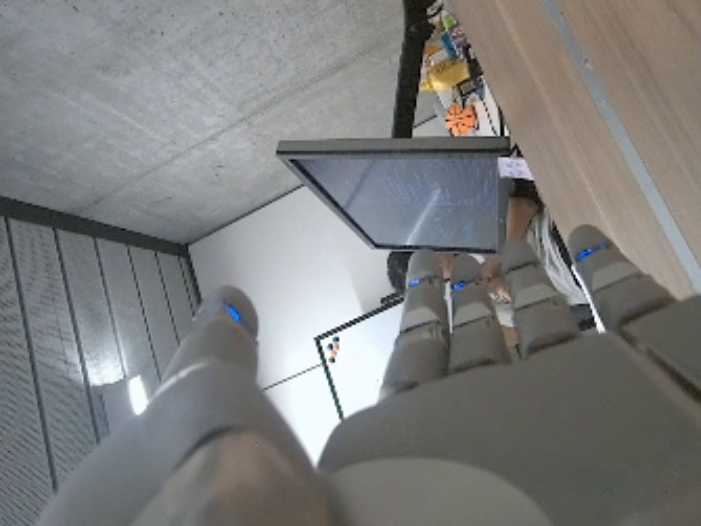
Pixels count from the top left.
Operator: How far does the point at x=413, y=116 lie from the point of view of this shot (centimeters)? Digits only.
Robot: 98.1
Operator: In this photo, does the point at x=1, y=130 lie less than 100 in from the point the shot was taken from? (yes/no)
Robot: yes
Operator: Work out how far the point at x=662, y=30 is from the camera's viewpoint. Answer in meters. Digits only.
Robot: 0.197
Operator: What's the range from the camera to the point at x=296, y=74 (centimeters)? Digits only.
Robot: 170.6
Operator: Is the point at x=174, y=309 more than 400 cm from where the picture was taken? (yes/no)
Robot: no
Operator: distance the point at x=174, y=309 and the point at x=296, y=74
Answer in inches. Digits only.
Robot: 52.2
